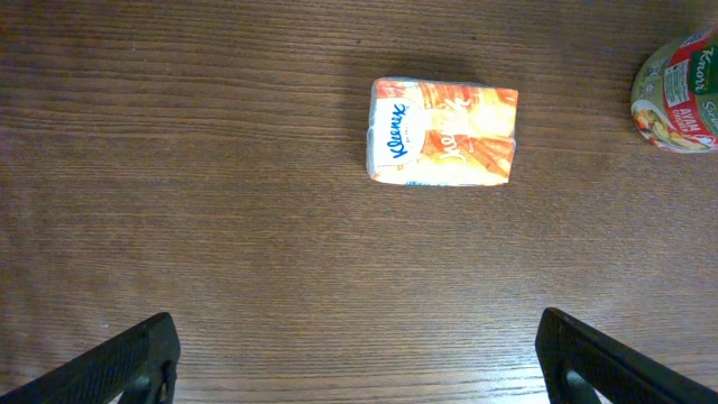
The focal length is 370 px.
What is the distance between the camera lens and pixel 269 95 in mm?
206

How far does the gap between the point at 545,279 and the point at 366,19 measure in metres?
0.190

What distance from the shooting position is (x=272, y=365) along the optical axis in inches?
8.66

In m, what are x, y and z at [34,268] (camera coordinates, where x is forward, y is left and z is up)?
(0.207, 0.187, -0.038)

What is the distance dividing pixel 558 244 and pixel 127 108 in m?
0.265

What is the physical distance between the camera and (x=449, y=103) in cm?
18.4

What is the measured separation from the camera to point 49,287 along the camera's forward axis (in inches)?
8.19

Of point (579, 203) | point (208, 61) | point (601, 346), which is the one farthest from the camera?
point (579, 203)

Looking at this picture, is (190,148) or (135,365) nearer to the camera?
(135,365)

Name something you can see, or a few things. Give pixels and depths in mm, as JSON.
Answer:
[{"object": "orange Kleenex pack", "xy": [442, 132], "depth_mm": 188}]

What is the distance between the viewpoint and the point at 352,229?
216 mm

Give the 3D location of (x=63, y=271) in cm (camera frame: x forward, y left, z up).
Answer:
(20.8, 17.1, -3.9)

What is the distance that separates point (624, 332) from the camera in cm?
23.2

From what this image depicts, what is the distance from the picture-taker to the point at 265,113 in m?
0.207

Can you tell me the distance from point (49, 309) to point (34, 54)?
5.63 inches

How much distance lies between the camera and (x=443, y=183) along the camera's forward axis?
19.5cm

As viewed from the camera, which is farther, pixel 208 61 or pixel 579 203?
pixel 579 203

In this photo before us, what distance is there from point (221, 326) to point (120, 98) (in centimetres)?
14.2
